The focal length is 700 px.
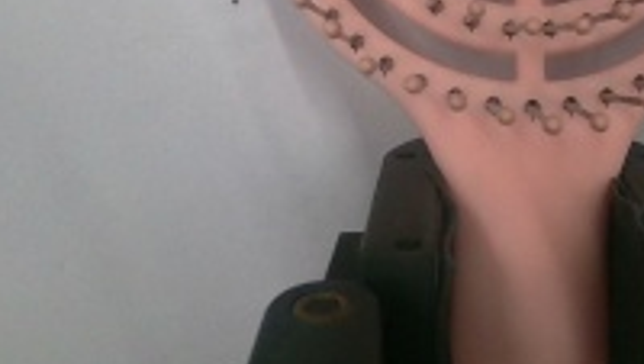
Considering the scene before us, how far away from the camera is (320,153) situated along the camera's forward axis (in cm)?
11.3

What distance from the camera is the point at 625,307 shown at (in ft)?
0.247

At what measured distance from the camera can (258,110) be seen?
4.46 inches

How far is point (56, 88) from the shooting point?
118 mm

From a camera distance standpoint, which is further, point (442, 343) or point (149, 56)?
point (149, 56)

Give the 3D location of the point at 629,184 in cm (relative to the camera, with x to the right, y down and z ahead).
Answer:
(3.7, 0.0, 7.9)

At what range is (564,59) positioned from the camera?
0.077 meters

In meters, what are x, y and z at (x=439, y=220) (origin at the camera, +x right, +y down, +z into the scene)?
(0.013, 0.004, 0.077)

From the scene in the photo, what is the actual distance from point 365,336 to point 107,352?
0.071 metres

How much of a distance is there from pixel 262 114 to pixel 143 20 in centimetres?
2.3

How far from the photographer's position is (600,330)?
0.269 ft

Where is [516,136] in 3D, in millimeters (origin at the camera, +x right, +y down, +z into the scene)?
(23, -5, 80)

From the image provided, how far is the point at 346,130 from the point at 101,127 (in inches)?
1.51

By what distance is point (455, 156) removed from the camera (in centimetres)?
8.1

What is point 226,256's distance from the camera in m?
0.118

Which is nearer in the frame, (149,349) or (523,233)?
(523,233)

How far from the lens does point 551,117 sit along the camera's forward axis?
7.8 cm

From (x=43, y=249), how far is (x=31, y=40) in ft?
0.108

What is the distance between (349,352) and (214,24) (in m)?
0.066

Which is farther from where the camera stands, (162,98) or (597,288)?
(162,98)
